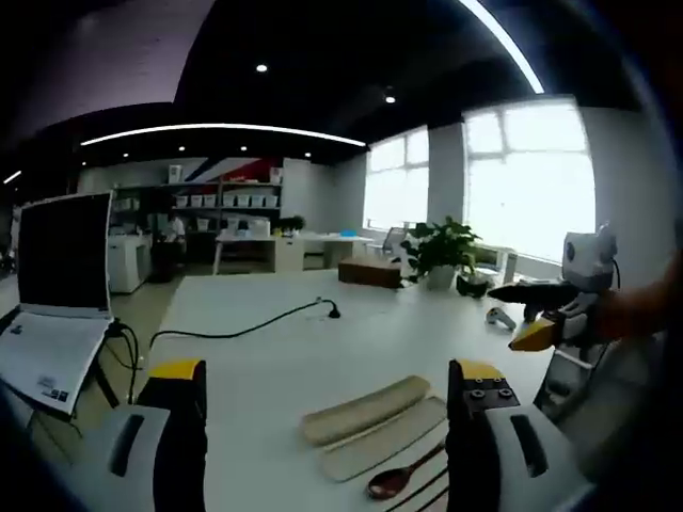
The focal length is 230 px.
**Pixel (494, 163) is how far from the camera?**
Close to 217 cm.

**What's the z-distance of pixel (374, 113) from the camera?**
364 cm from the camera.

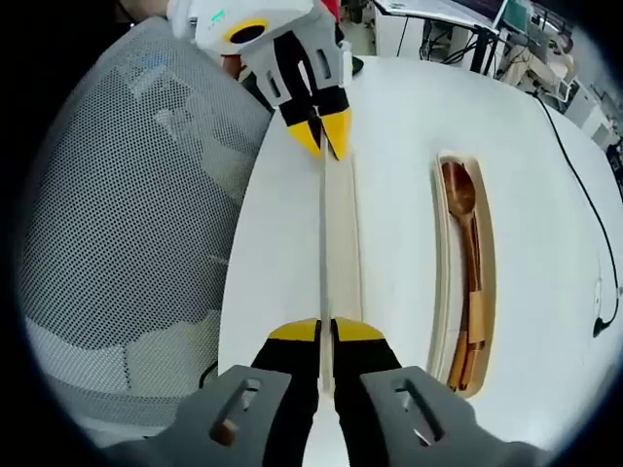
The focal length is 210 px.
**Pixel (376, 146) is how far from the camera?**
Close to 21 cm.

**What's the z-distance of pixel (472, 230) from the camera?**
15 cm from the camera.

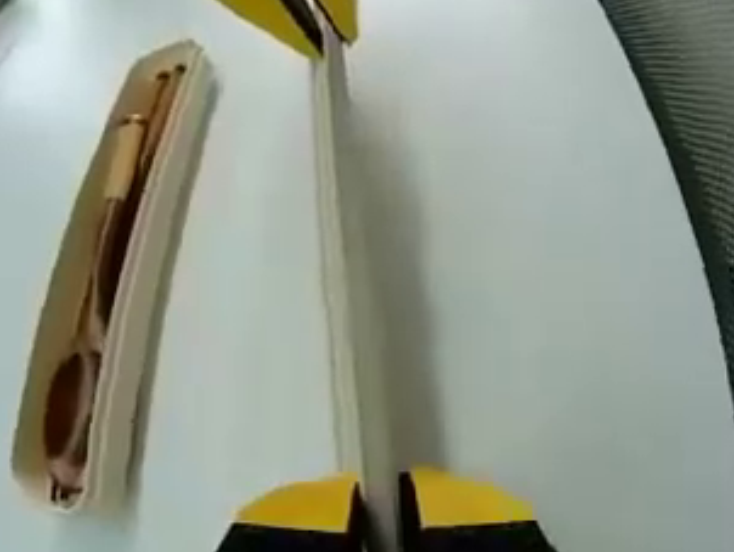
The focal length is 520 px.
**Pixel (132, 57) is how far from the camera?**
Close to 31 cm.

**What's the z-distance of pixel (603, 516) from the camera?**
12 cm from the camera.

